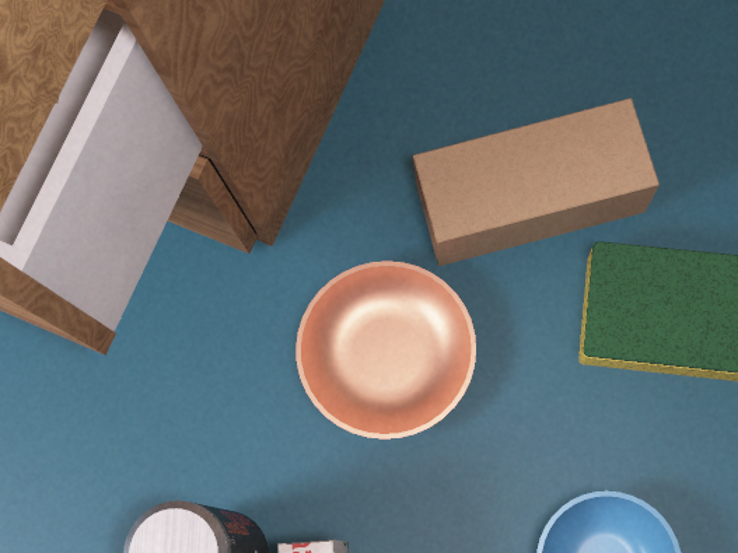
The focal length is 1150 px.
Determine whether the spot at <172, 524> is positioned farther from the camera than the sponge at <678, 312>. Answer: No
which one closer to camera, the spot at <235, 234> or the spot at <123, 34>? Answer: The spot at <123, 34>
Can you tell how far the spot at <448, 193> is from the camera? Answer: 68.3 centimeters
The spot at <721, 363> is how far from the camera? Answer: 66.9 centimeters
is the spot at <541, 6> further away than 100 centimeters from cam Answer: No
